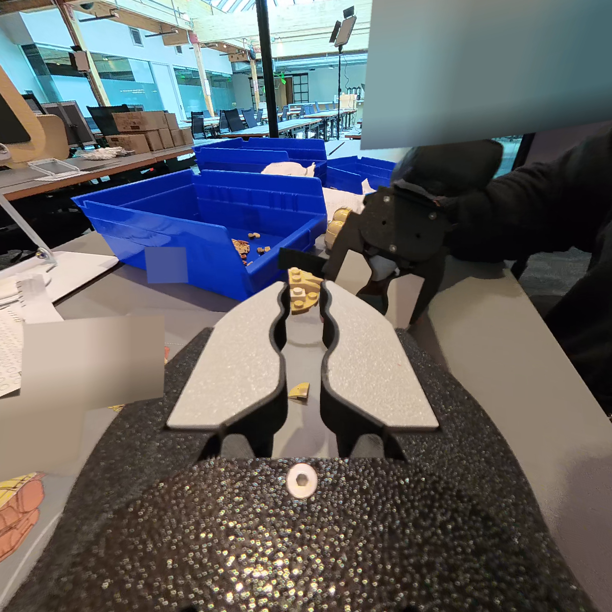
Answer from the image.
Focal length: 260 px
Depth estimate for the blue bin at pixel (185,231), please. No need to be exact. 0.28 metres
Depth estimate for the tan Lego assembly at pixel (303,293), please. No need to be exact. 0.14 metres
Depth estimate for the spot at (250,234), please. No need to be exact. 0.47 metres
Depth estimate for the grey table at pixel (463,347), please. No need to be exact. 0.25 metres
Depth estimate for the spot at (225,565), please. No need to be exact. 0.04 metres
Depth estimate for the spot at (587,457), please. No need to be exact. 0.17 metres
